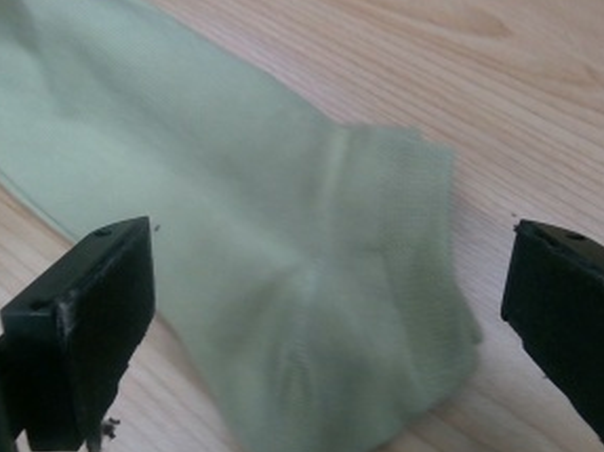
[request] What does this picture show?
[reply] A pale green piece of fabric, which looks like a sock, lies on a light wood-grain surface between two black gripper fingers.
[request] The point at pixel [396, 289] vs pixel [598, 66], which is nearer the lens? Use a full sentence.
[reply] Between the point at pixel [396, 289] and pixel [598, 66], the one more in the foreground is the point at pixel [396, 289].
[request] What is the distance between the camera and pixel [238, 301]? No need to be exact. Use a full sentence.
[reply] Judging by eye, pixel [238, 301] is 5 inches from the camera.
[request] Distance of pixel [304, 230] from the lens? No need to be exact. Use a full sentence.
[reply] Relative to the camera, pixel [304, 230] sits at a depth of 6 inches.
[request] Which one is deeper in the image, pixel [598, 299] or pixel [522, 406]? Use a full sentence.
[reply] Between pixel [522, 406] and pixel [598, 299], the greater distance from the camera belongs to pixel [522, 406].
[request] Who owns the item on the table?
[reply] Can't tell from the photo.
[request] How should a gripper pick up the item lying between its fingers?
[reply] Pinch a fold of the soft fabric and lift it gently, since it will droop and change shape.
